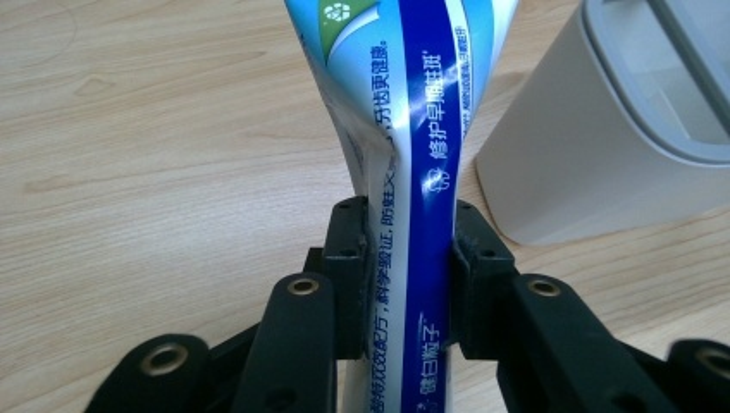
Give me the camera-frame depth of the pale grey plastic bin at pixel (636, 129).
11.5cm
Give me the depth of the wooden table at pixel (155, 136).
21.4cm
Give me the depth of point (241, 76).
23.4cm
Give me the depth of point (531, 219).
18.5cm
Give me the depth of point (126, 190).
20.1cm
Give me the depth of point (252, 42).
24.4cm
